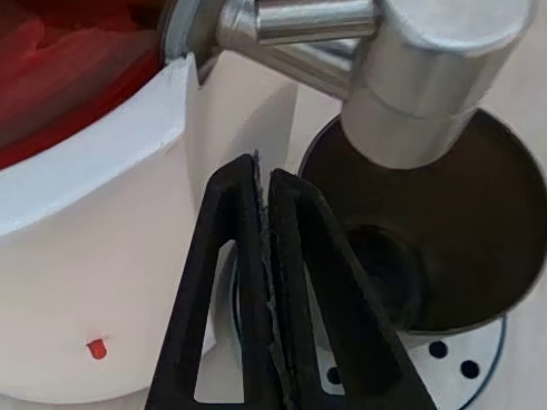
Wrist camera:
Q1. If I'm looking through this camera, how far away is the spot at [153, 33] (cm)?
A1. Around 14.0 centimetres.

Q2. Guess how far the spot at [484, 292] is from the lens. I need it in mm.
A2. About 243 millimetres.

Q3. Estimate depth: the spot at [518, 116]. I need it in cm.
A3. Looks like 42.7 centimetres.

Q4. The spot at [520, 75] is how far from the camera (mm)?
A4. Approximately 433 millimetres.

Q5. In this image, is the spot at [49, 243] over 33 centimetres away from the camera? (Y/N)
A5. N

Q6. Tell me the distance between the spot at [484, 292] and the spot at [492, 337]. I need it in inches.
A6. Looks like 3.8 inches.

